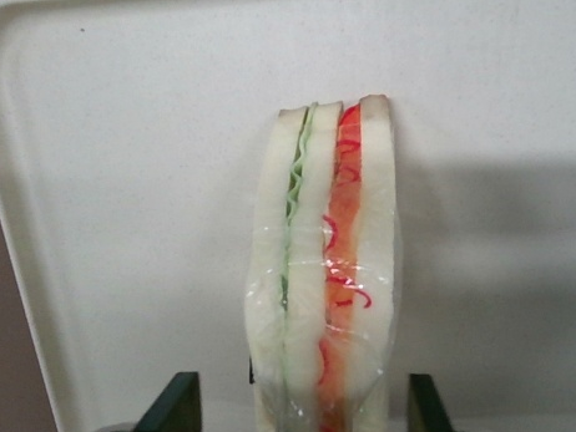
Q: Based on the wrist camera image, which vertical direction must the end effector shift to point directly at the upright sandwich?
Up
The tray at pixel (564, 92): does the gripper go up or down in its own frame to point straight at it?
Up
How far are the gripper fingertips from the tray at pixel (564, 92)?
Around 14.7 centimetres
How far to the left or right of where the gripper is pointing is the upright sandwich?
0.6 centimetres right
